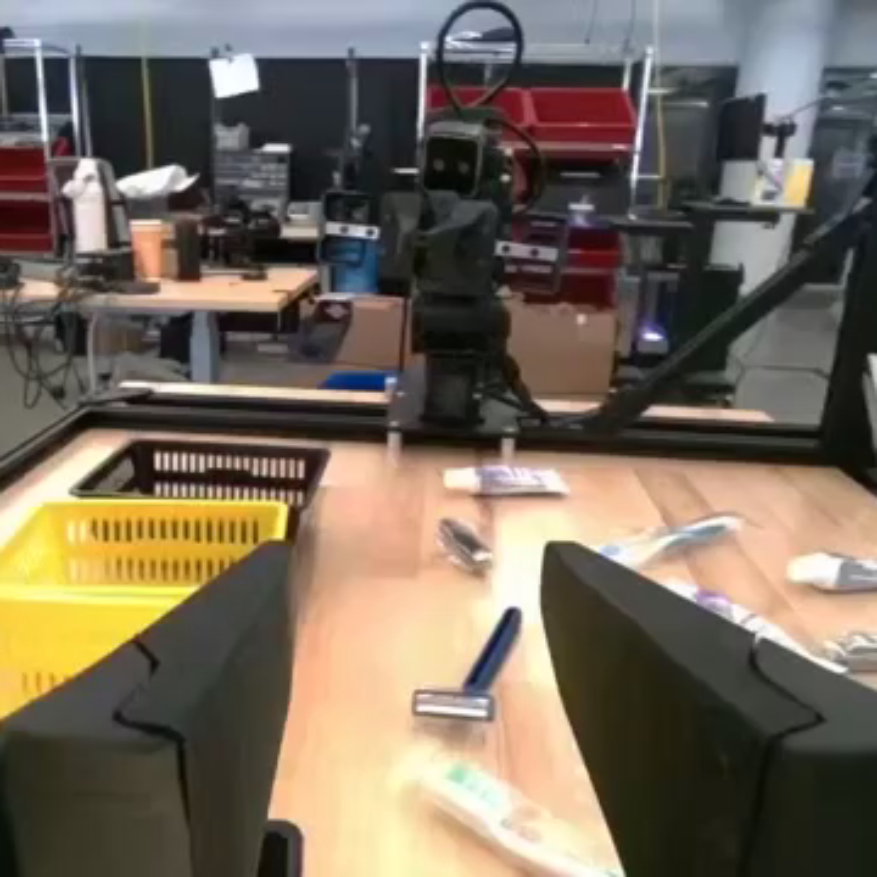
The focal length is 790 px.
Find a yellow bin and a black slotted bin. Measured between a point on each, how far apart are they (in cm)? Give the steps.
Yellow bin: pixel (98, 546), depth ≈ 48.8 cm
Black slotted bin: pixel (169, 471), depth ≈ 60.4 cm
Offset across the image ≈ 4.6 cm
Depth offset = 60.4 − 48.8 = 11.6 cm
Straight-line distance = √(offset across the image² + depth offset²) = √(4.6² + 11.6²) = 12.5 cm
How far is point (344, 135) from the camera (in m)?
4.342
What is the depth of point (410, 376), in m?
0.856
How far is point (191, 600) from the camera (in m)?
0.087
